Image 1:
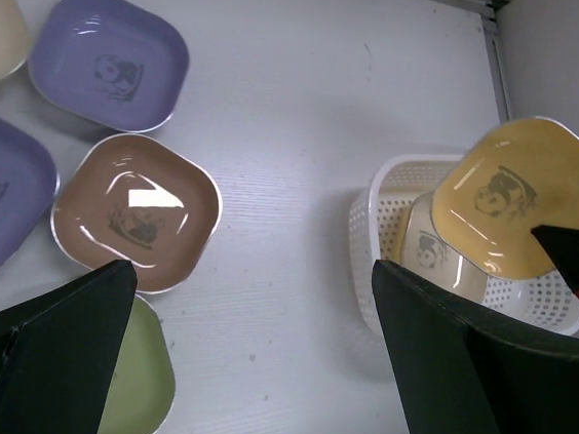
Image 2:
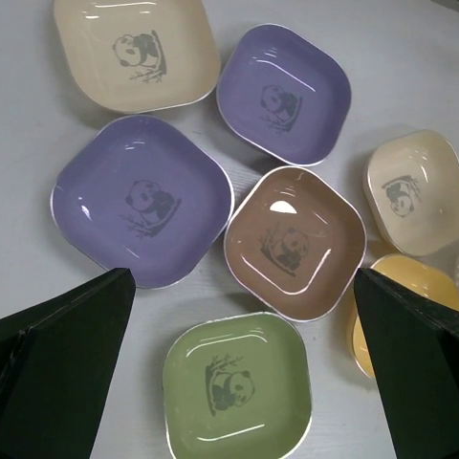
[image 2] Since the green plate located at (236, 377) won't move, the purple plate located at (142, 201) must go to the right in the image to meet it.
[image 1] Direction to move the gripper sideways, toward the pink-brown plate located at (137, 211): left.
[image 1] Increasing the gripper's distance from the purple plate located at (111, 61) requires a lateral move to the right.
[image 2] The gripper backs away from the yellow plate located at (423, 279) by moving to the left.
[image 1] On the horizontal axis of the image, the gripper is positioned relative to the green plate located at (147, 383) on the right.
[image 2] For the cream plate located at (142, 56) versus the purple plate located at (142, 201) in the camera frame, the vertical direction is up.
